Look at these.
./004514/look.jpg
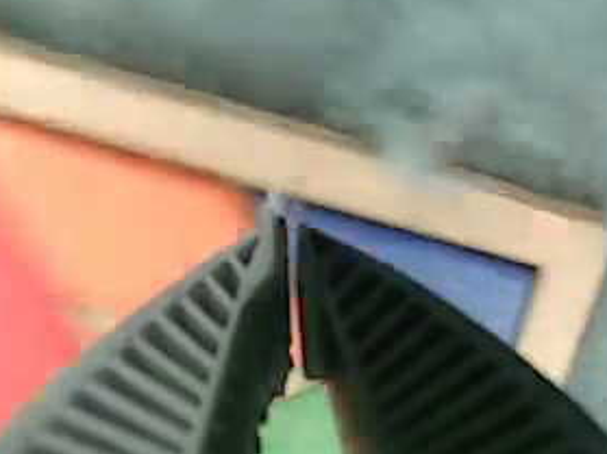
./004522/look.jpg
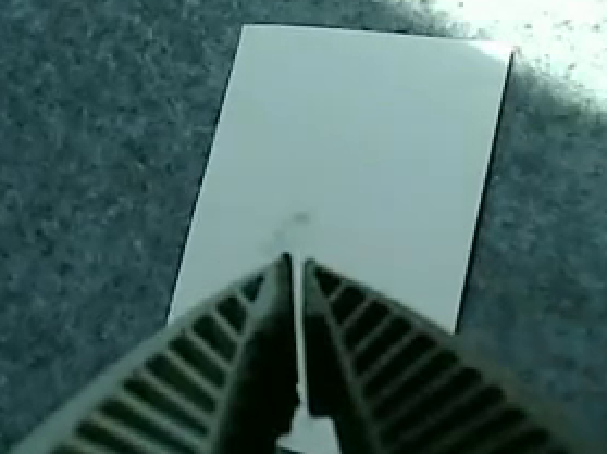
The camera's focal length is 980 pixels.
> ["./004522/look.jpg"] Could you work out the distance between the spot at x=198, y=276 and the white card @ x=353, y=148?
Approximately 4.5cm.
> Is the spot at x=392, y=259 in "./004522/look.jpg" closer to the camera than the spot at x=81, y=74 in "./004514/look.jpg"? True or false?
False.
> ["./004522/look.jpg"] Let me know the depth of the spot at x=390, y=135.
Approximately 20.7cm.
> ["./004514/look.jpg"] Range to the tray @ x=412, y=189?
Approximately 15.6cm.
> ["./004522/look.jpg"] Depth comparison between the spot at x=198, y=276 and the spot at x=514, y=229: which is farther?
The spot at x=198, y=276.
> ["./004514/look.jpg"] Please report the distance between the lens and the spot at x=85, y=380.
Approximately 10.0cm.
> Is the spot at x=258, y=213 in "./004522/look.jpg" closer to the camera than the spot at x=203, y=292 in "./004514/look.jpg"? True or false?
False.
